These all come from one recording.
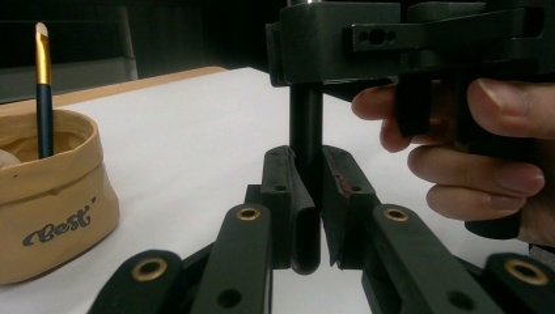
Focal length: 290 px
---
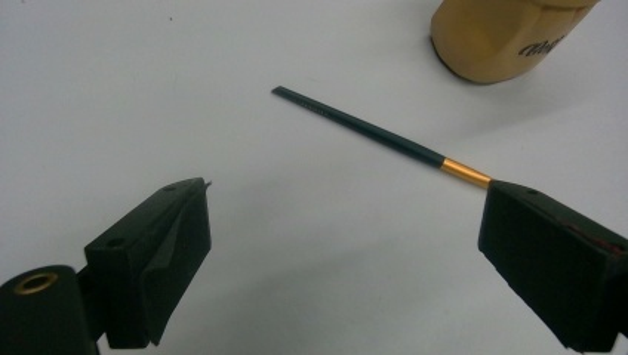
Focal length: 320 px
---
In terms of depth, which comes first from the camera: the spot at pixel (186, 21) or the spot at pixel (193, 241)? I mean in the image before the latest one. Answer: spot at pixel (193, 241)
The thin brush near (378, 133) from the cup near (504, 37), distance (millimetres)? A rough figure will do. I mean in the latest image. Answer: 92
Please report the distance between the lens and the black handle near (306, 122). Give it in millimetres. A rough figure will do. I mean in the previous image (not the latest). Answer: 86
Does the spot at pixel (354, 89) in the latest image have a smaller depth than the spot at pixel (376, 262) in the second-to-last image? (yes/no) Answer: No
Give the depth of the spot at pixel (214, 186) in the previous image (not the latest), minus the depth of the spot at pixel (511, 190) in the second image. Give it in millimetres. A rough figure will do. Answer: 175
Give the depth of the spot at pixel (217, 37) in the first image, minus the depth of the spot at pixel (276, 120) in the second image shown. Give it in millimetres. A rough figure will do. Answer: 1291
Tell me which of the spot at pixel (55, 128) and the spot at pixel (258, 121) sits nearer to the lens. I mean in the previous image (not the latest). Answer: spot at pixel (55, 128)
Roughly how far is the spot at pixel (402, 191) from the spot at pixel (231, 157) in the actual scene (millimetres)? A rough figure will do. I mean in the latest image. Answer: 95
